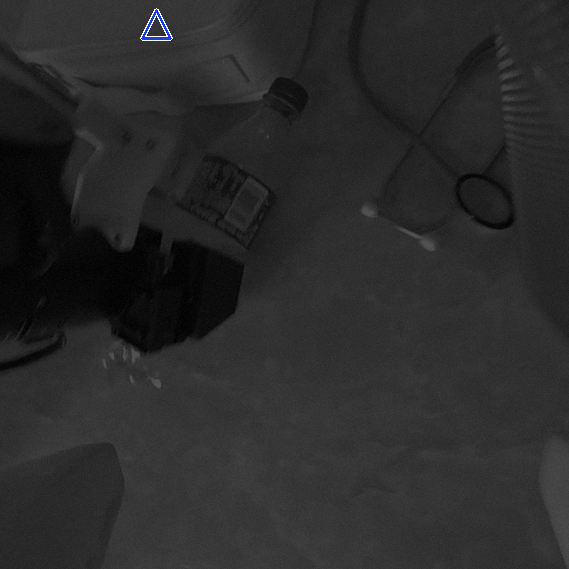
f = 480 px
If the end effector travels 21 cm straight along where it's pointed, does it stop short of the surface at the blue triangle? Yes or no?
Yes.

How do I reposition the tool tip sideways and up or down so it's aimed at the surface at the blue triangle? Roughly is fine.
13 cm to the left, 9 cm up.

